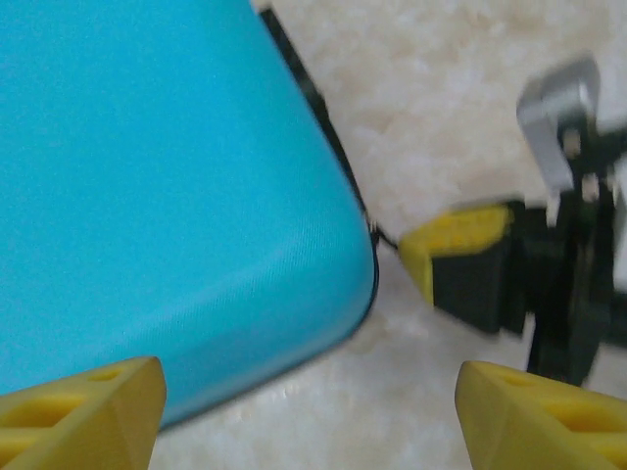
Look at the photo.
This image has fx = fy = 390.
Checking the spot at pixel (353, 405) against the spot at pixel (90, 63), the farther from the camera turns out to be the spot at pixel (353, 405).
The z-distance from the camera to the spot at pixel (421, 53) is 376 millimeters.
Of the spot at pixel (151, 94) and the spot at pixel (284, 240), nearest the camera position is the spot at pixel (284, 240).
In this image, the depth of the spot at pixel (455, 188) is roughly 340 millimeters.
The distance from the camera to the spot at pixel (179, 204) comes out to 156 millimeters.
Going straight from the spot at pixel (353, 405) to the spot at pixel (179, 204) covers 240 millimeters.
